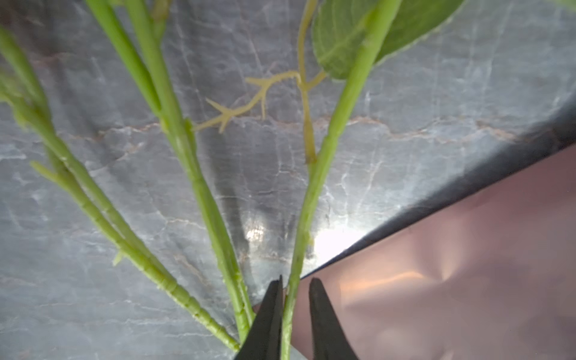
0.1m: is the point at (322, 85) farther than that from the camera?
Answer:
Nope.
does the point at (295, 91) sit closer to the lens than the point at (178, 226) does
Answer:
Yep.
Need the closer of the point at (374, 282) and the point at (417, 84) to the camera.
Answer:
point at (417, 84)
